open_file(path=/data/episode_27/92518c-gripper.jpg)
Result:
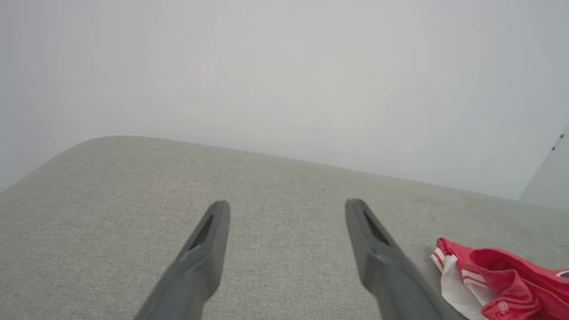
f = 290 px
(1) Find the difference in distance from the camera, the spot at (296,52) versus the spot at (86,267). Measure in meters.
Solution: 0.322 meters
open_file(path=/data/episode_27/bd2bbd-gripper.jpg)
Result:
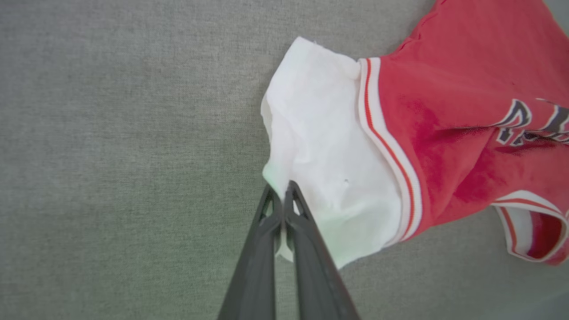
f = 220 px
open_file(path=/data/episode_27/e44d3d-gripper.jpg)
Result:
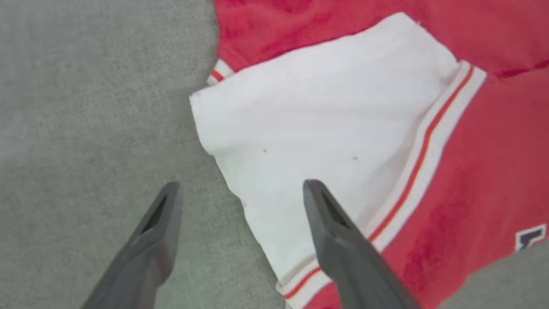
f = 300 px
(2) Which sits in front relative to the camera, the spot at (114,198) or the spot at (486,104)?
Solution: The spot at (114,198)
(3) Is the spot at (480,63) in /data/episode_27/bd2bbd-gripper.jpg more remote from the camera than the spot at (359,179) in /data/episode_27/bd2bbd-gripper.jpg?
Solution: Yes
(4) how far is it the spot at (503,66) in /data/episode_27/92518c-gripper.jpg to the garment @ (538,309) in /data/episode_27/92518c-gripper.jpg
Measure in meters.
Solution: 0.552 meters
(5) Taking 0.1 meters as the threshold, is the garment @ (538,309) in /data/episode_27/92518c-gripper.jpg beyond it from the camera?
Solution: Yes
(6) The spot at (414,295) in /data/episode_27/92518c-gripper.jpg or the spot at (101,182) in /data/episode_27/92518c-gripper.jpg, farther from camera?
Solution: The spot at (101,182) in /data/episode_27/92518c-gripper.jpg
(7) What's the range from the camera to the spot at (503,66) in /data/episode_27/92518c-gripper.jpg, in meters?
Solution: 0.585 meters
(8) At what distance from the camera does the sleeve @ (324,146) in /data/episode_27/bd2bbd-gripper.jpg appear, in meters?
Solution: 0.127 meters
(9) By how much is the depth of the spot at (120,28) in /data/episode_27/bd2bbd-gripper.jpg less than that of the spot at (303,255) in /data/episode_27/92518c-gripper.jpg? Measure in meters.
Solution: 0.158 meters
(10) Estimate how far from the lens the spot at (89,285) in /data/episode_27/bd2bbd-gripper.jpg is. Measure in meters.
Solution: 0.114 meters
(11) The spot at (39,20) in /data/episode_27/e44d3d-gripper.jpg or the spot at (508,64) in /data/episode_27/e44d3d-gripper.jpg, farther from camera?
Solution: The spot at (508,64) in /data/episode_27/e44d3d-gripper.jpg
